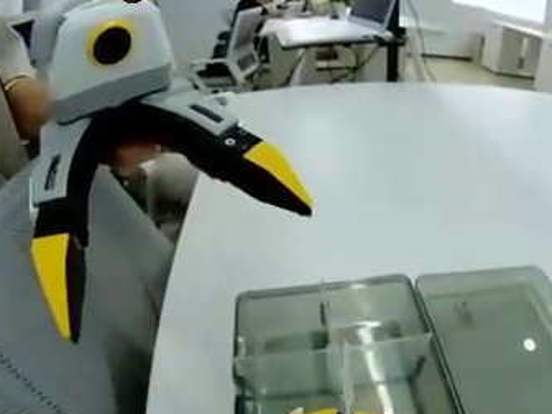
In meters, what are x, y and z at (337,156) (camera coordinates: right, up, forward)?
(0.081, 0.068, 0.461)

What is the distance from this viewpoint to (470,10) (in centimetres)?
366.7

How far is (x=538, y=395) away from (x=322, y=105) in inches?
22.98

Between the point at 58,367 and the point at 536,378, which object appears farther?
the point at 58,367

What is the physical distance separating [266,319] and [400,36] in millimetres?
867

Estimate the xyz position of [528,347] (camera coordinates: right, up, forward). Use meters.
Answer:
(0.164, -0.090, 0.170)

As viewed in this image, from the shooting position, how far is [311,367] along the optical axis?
18.2cm

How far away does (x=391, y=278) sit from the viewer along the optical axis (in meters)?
0.216

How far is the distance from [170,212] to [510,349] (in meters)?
1.078

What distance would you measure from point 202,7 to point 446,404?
4.915m

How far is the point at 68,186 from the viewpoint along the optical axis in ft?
0.502

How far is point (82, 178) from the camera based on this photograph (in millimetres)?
173

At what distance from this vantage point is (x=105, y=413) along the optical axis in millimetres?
212

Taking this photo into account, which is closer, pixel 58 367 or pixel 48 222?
pixel 48 222

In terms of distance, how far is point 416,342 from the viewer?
0.558ft

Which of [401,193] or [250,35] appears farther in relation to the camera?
[250,35]

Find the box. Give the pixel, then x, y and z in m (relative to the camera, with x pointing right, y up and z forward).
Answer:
(285, 367), at (0.003, -0.089, 0.180)

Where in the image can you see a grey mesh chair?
(2, 396)

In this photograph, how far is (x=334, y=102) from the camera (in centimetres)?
64.8
